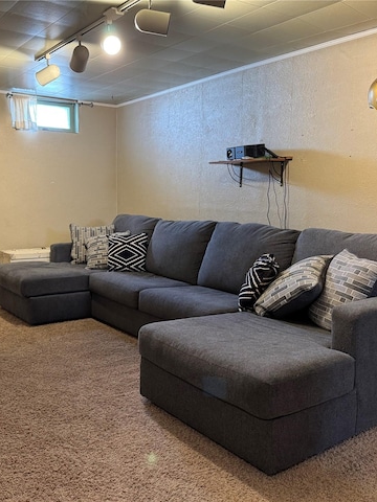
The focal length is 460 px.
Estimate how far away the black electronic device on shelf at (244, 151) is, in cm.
377.9
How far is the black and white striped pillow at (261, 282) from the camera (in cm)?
285.7
